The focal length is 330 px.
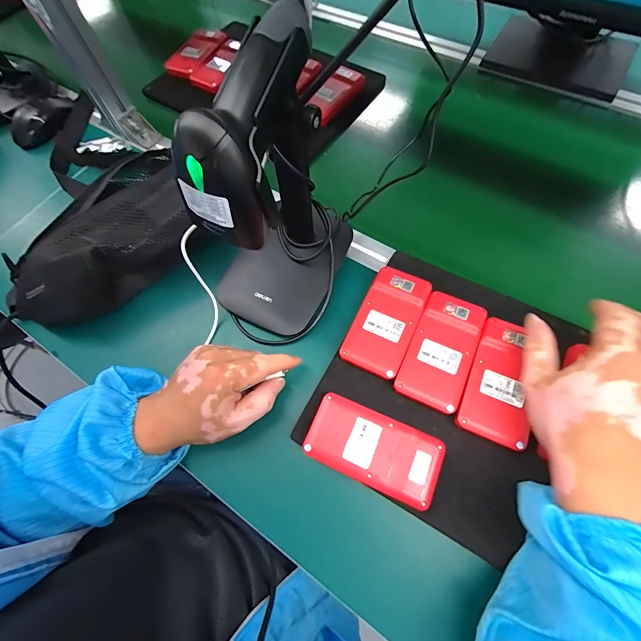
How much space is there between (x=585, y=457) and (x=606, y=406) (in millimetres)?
39

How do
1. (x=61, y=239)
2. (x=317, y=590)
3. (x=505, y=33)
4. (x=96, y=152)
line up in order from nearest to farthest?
(x=61, y=239), (x=317, y=590), (x=96, y=152), (x=505, y=33)

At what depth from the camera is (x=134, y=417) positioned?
0.30 m

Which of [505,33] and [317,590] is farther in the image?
[505,33]

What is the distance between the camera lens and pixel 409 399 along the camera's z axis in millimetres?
328

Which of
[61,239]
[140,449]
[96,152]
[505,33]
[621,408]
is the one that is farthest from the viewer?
[505,33]

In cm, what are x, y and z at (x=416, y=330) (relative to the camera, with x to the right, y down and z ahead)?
(10.0, 1.1, 34.1)

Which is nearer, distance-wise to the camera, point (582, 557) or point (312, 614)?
point (582, 557)

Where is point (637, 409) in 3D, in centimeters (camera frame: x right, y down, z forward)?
(21.7, 6.1, 22.2)

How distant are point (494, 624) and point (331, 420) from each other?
0.610ft

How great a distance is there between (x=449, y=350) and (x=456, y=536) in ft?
0.54

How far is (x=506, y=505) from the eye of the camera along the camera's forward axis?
0.937 ft

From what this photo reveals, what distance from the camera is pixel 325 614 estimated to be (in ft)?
1.26

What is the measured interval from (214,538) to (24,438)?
226 mm

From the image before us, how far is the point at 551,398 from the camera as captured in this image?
0.25m

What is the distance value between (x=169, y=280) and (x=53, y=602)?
30.3 cm

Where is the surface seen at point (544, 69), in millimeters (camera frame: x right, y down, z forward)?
(385, -431, 559)

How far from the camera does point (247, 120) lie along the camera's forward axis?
20.0 cm

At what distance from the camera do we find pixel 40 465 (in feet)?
0.88

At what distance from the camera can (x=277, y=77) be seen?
20.3 cm

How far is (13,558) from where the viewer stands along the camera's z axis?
0.26 m

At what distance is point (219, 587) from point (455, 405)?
29.6 centimetres

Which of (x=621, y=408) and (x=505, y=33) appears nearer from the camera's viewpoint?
(x=621, y=408)
